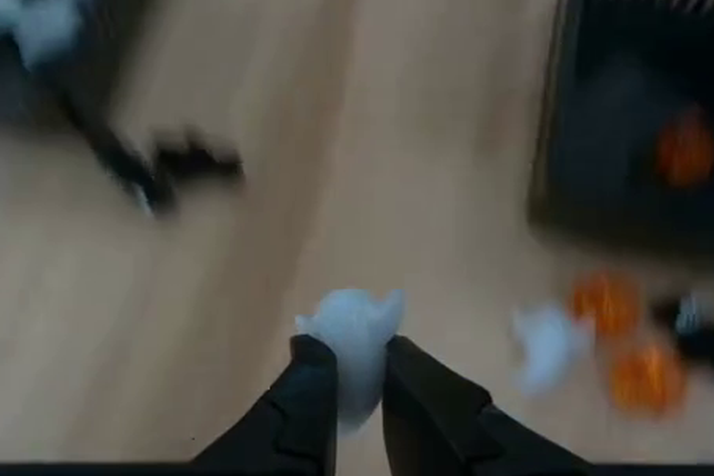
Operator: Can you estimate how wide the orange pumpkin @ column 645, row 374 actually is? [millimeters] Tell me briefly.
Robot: roughly 26 millimeters
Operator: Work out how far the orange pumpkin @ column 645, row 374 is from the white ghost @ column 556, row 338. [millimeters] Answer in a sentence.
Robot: They're about 33 millimeters apart.
